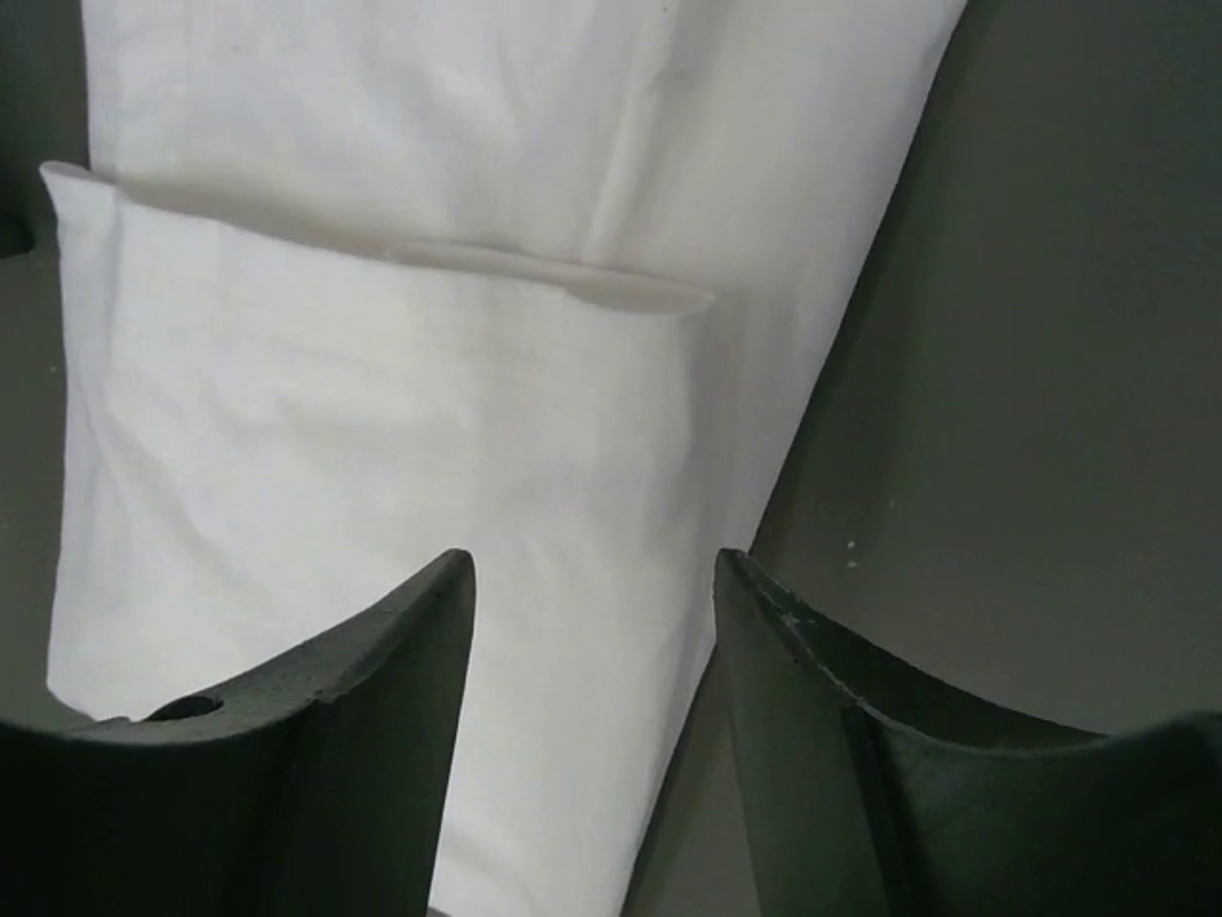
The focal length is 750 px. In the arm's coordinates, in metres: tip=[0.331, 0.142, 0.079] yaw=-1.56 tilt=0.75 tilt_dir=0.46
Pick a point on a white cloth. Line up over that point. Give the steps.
White cloth: at (715, 144)
Where the gripper would land: (671, 502)
Gap right in the picture ~ 0.010 m
Gap up in the picture ~ 0.088 m
Picture right, in the arm's axes = (cos(yaw), sin(yaw)) = (cos(-1.56), sin(-1.56)) = (0.011, -1.000)
Picture up, in the arm's axes = (-sin(yaw), cos(yaw)) = (1.000, 0.011)
Move = gap right * picture right + gap up * picture up = 0.010 * (0.011, -1.000) + 0.088 * (1.000, 0.011) = (0.088, -0.009) m
Goal = tip + move = (0.331, 0.142) + (0.088, -0.009) = (0.419, 0.133) m
Distance to move = sqrt(0.088**2 + (-0.009)**2) = 0.088 m
Lined up before moving (within 0.02 m)? 0.088 >= 0.02, so no
